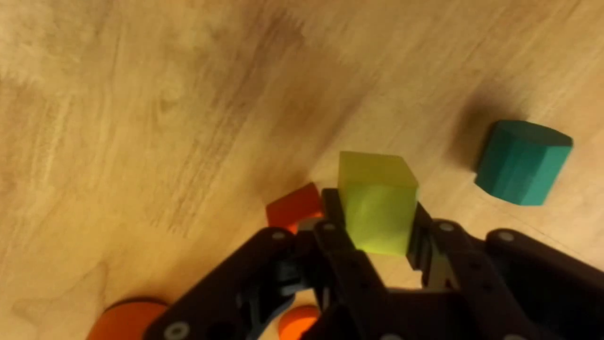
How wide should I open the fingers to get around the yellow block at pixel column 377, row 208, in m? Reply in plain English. The yellow block at pixel column 377, row 208 is approximately 0.031 m in width.
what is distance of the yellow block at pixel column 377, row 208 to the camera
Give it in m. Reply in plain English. The estimated depth of the yellow block at pixel column 377, row 208 from the camera is 0.139 m.
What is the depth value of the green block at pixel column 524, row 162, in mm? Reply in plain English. Along the camera's viewing axis, the green block at pixel column 524, row 162 is 186 mm out.
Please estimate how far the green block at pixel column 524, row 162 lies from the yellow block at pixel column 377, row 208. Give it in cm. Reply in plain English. In the real scene, the green block at pixel column 524, row 162 and the yellow block at pixel column 377, row 208 are separated by 10.2 cm, point to point.
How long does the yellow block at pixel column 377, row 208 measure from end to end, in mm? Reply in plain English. Taking its longest dimension, the yellow block at pixel column 377, row 208 measures about 47 mm.
